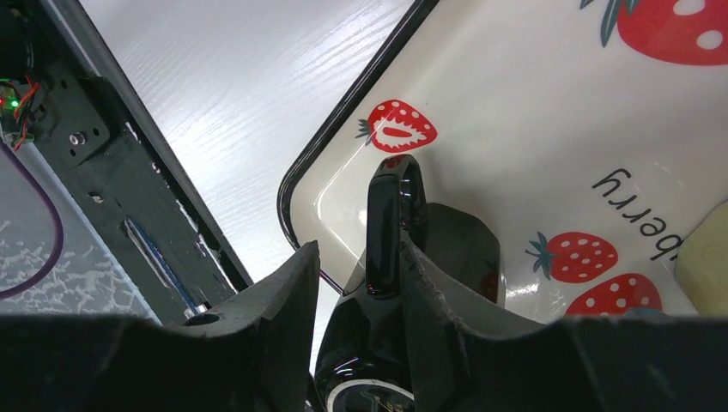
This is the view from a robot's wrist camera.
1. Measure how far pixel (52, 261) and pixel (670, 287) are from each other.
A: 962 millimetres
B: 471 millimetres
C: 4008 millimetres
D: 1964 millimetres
B: 471 millimetres
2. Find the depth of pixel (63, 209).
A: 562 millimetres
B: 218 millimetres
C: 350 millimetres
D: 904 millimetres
C: 350 millimetres
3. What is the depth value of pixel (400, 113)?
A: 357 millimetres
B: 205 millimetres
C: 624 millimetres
B: 205 millimetres
